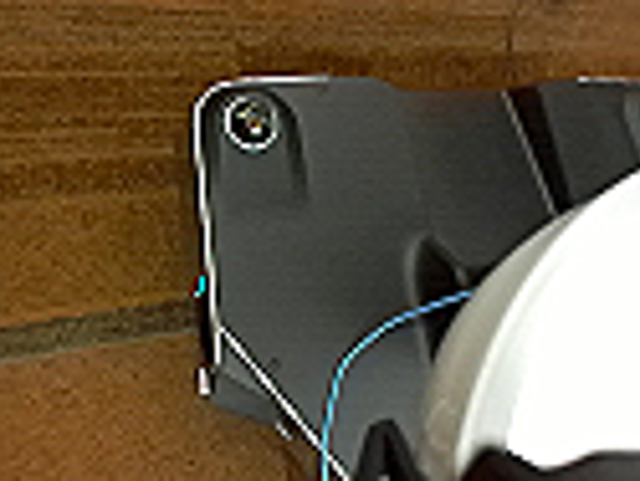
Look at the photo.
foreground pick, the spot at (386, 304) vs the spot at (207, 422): The spot at (386, 304)
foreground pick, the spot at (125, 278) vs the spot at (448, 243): The spot at (448, 243)
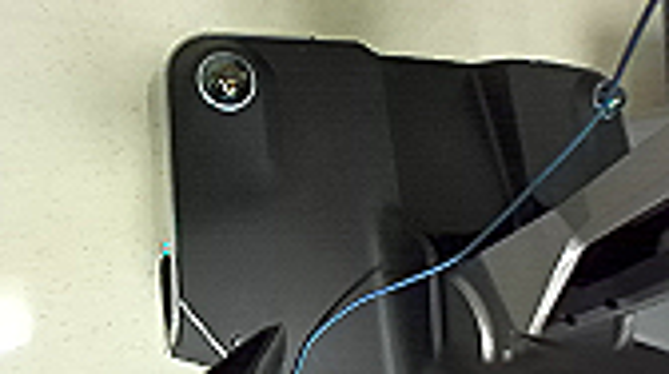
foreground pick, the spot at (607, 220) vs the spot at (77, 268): The spot at (607, 220)
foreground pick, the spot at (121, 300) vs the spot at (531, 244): The spot at (531, 244)
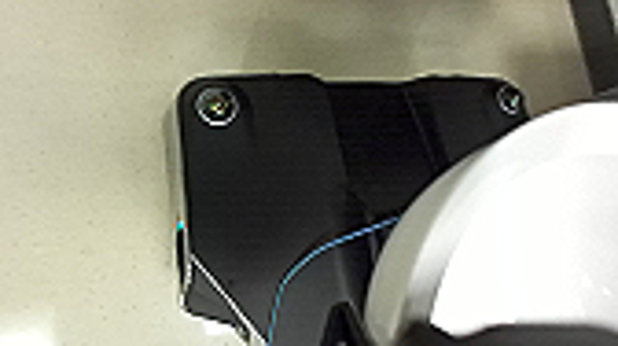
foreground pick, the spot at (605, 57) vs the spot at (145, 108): The spot at (145, 108)
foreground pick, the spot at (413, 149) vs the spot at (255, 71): The spot at (413, 149)
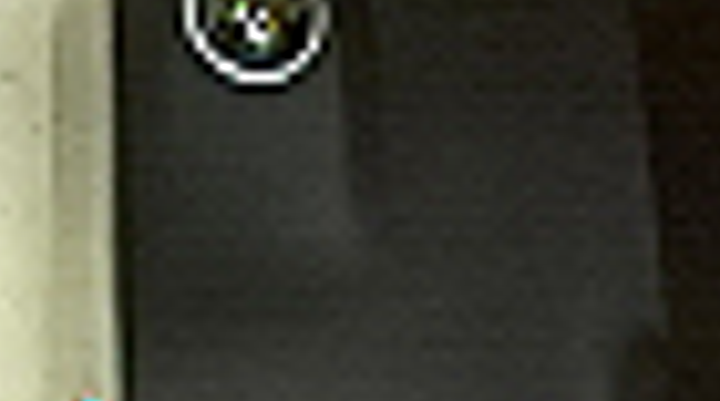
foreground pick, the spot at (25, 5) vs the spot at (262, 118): The spot at (262, 118)
